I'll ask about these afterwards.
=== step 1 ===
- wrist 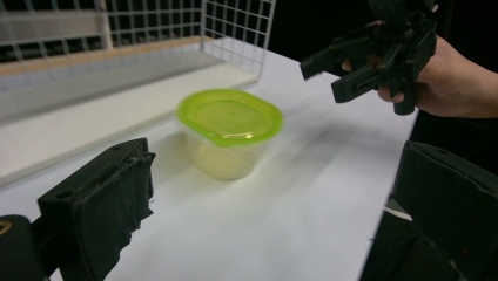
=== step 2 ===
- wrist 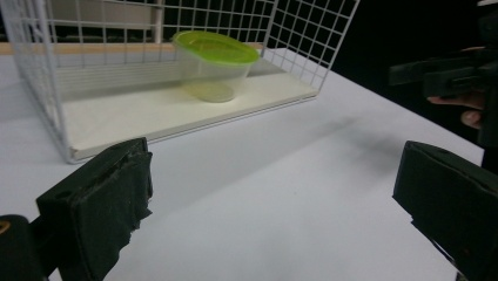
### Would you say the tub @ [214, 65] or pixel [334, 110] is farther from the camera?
Pixel [334, 110]

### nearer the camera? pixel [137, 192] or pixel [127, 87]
Pixel [137, 192]

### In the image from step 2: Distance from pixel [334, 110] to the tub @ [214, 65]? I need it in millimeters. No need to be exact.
Approx. 255 millimetres

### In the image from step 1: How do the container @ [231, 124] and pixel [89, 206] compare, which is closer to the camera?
Pixel [89, 206]

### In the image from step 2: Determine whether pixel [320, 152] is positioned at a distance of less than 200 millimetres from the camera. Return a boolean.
False

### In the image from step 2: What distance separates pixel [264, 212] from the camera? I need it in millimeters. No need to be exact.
Approx. 223 millimetres

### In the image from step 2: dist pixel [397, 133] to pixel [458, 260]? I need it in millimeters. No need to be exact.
Approx. 419 millimetres

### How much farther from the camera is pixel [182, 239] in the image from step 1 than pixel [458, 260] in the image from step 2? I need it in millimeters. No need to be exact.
137 millimetres

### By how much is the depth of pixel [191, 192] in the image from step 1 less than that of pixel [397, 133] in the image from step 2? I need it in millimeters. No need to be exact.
189 millimetres

